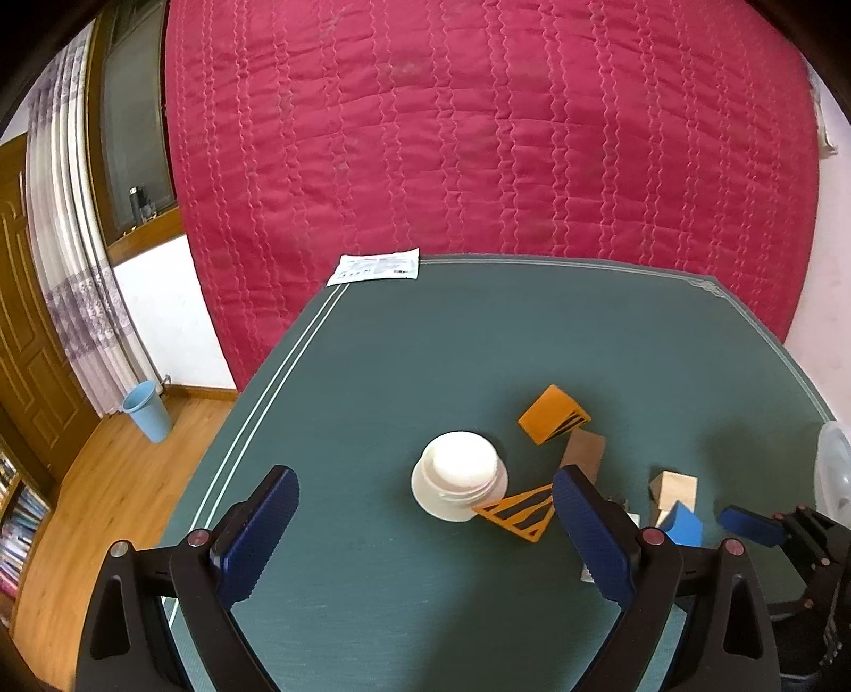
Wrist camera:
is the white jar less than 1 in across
no
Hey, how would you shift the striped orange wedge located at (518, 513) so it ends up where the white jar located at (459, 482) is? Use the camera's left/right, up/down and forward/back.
1.2 in to the left, 0.4 in up, 1.2 in forward
